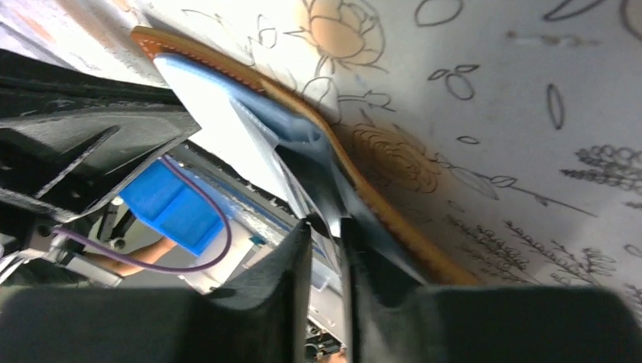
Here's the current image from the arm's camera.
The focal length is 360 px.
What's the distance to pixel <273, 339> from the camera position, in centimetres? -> Roughly 7.8 cm
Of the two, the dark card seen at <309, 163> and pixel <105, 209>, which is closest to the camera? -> The dark card seen at <309, 163>
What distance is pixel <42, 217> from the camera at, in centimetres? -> Roughly 17.1 cm
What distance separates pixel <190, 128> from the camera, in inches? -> Roughly 6.6 in
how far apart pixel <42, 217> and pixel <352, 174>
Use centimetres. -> Roughly 15.7 cm
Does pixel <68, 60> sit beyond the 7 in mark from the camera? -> Yes
